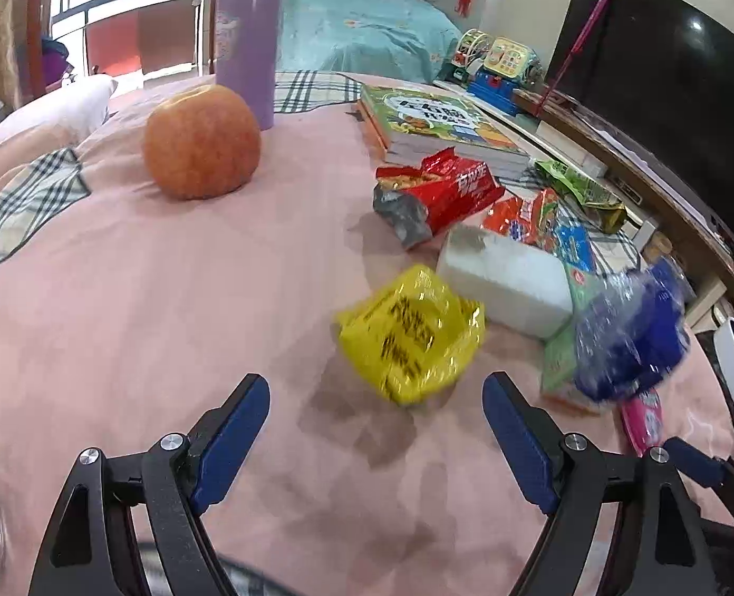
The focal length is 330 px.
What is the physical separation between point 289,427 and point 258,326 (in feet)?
0.169

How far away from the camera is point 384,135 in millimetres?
270

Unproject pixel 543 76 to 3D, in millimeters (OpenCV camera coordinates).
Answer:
(785, -988, 1043)

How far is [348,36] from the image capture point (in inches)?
44.32

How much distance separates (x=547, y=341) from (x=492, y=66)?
1.501m

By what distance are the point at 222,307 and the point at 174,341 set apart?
0.099 feet

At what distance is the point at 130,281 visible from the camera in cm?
15.0

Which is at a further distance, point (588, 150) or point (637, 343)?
point (588, 150)

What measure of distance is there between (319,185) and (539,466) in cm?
22.6

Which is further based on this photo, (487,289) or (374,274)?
(374,274)

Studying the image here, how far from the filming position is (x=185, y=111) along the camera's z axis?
16.7 centimetres

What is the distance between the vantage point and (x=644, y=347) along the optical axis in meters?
0.092

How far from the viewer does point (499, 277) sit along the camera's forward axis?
0.160m

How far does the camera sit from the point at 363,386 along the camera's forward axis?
0.465 feet

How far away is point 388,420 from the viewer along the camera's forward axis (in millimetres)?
133

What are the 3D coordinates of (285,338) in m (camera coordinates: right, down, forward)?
(-0.038, 0.019, 0.150)

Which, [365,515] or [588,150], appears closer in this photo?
[365,515]

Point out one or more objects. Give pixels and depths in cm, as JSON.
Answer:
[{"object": "pink bedspread", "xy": [178, 313], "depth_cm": 14.6}, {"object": "red snack wrapper", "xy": [436, 197], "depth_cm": 16.8}, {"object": "apple", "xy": [202, 142], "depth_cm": 17.6}, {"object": "purple flask", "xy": [247, 39], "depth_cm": 20.7}, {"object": "crumpled yellow wrapper", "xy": [415, 334], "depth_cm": 12.2}, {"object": "blue plastic bag", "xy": [631, 334], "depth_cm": 9.7}]
